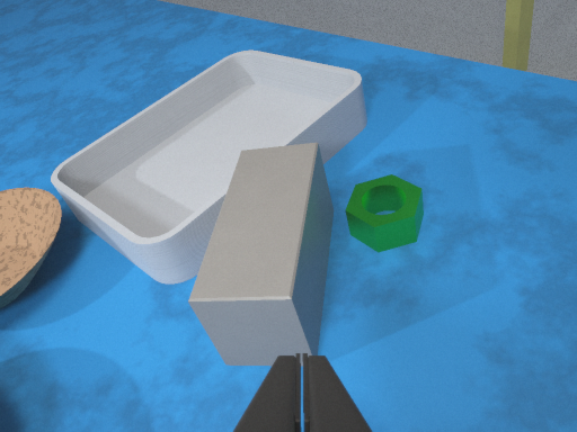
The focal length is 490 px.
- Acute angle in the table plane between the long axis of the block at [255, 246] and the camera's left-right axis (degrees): 82
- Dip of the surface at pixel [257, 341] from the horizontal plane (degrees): 90
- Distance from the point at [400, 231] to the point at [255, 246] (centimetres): 8.8
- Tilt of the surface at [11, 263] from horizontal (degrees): 0
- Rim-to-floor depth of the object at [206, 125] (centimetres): 3.0
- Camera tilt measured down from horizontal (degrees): 41
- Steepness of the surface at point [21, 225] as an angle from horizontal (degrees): 40
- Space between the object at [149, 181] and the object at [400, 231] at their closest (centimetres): 5.1
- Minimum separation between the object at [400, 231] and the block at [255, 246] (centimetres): 1.1
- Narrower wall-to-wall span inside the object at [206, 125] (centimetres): 13.6
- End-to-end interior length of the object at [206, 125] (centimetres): 19.2
